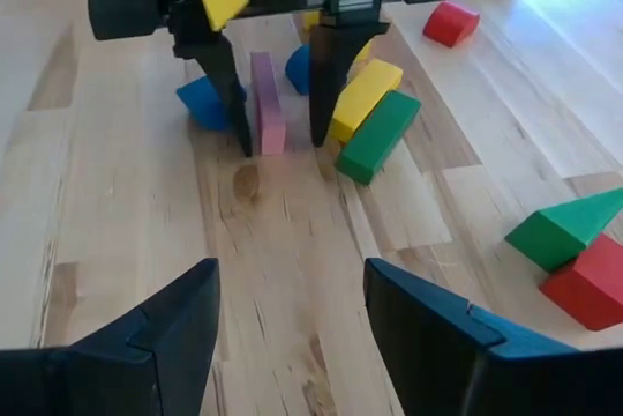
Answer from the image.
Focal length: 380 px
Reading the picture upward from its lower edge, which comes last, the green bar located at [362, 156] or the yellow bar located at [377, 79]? the yellow bar
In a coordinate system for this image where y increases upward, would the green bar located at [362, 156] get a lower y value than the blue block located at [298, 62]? yes
